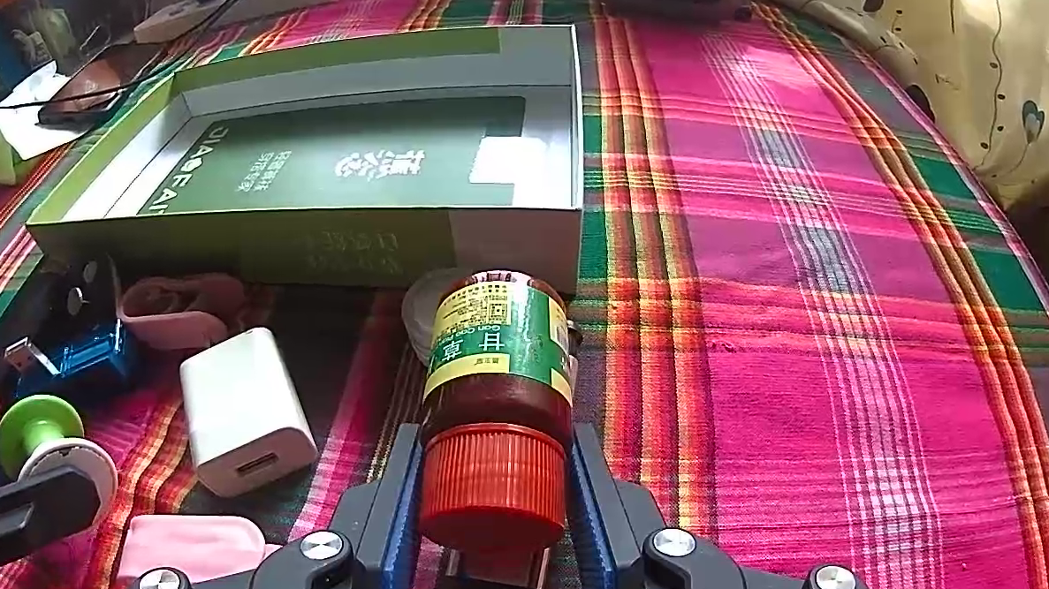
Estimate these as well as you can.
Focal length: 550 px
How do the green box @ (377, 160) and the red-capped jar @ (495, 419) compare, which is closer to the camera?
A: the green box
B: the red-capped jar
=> B
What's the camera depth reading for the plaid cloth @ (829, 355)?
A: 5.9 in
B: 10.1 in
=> A
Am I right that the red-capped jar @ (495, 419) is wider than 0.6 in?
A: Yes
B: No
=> A
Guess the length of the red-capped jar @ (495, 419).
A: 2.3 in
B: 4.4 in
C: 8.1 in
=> A
